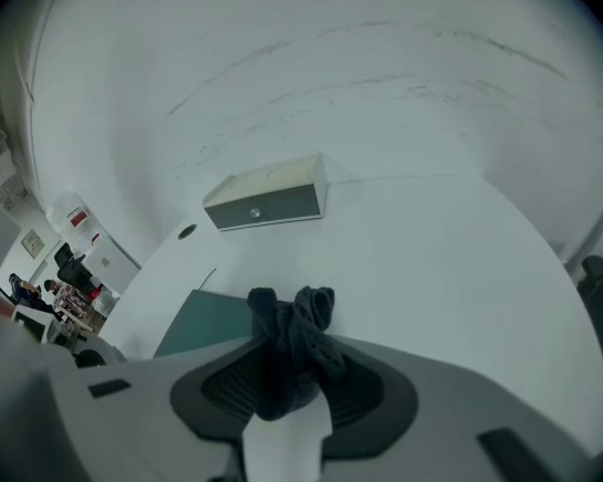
> Find the real distance, not the image one, between the dark cloth at (292, 337) and point (439, 294). No need to be exact.
15 centimeters or so.
> Which object has the greater depth, the dark cloth at (292, 337) or point (278, 113)?
The farther one is point (278, 113).
> Calculate the distance from point (278, 113) to point (324, 345). No need to be exact.
About 37 centimeters apart.
> 12 centimeters — is point (271, 352) closer than that to the camera?
yes
> whether point (439, 294) is farther from the viewer than point (256, 230)
no
> Taking depth into account, what's the distance between point (427, 188) and point (264, 147)? No need to be exact.
Estimated: 33 centimeters.
